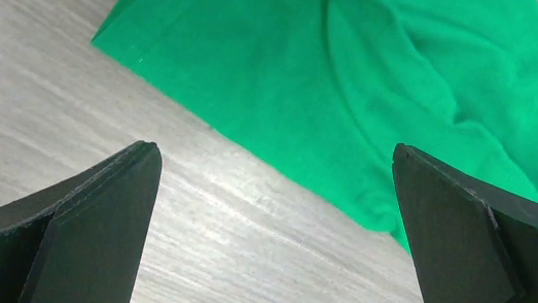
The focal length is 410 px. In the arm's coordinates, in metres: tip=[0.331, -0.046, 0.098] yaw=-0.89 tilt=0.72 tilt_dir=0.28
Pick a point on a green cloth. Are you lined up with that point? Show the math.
Green cloth: pixel (326, 8)
Spot straight below the gripper: (231, 108)
Gap right in the image ≈ 0.055 m
Gap up in the image ≈ 0.053 m
Image right, in the arm's axes = (cos(yaw), sin(yaw)) = (cos(-0.89), sin(-0.89)) = (0.629, -0.777)
Image up, in the arm's axes = (-sin(yaw), cos(yaw)) = (0.777, 0.629)
Move = gap right × image right + gap up × image up = 0.055 × (0.629, -0.777) + 0.053 × (0.777, 0.629) = (0.076, -0.009) m
Goal = tip + move = (0.331, -0.046) + (0.076, -0.009) = (0.407, -0.055) m
Distance to move = √(0.076² + (-0.009)²) = 0.077 m
Lined up (within 0.02 m)? 0.077 ≥ 0.02, so no
